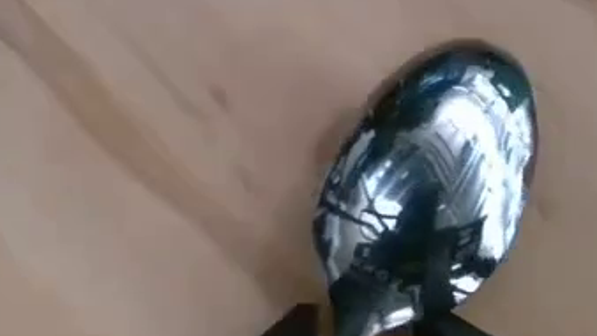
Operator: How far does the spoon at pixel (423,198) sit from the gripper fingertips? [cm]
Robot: 3.0
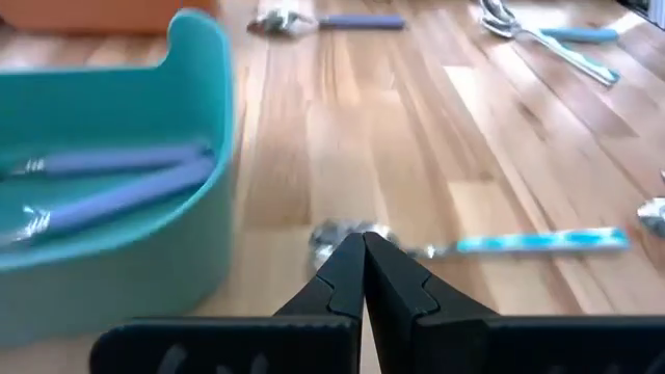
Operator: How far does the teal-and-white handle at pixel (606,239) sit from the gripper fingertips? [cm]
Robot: 16.1
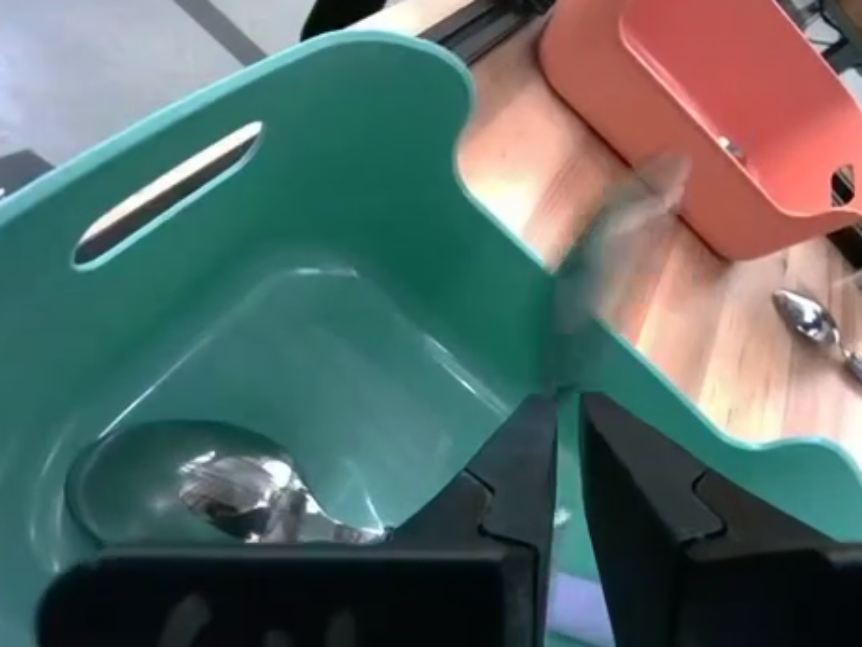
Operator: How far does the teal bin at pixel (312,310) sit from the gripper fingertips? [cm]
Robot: 10.6
